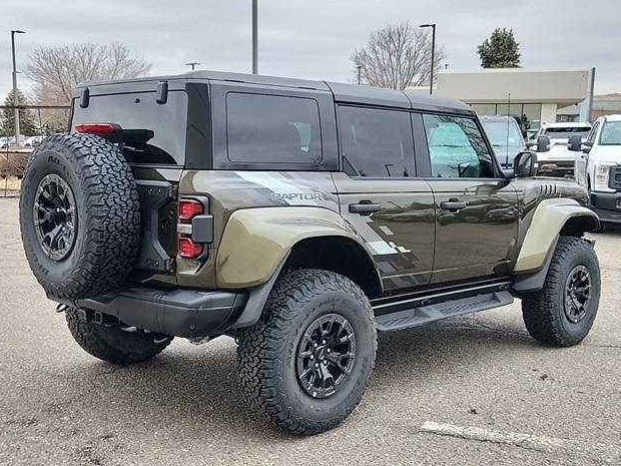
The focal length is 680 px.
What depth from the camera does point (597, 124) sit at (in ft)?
43.7

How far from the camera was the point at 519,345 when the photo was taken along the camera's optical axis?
18.5 ft

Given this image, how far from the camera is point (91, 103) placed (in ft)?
13.9

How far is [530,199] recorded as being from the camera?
17.6 ft

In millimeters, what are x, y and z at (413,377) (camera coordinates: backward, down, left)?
(-4751, 1010, -719)

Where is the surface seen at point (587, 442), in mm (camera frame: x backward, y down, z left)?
(-3693, 1139, -1507)

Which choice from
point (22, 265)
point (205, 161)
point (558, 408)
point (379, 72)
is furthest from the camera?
point (379, 72)

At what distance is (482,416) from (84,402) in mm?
2417

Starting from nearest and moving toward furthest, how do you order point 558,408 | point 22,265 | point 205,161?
point 205,161 < point 558,408 < point 22,265

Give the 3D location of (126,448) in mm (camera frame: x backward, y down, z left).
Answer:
(-3553, 1129, 963)

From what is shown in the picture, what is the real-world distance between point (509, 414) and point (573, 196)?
7.83ft

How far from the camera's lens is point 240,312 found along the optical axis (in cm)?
354

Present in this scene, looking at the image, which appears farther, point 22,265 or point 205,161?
point 22,265

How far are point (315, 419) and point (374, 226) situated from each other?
47.3 inches

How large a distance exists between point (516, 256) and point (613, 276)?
157 inches

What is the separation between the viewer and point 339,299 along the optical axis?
3860 mm

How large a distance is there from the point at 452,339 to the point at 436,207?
1652 millimetres

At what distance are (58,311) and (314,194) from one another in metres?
1.93

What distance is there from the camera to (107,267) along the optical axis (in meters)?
3.44

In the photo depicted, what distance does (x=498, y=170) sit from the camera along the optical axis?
5293mm

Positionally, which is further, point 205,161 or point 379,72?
point 379,72

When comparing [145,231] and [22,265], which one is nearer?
[145,231]

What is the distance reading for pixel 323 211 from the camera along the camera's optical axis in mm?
3858
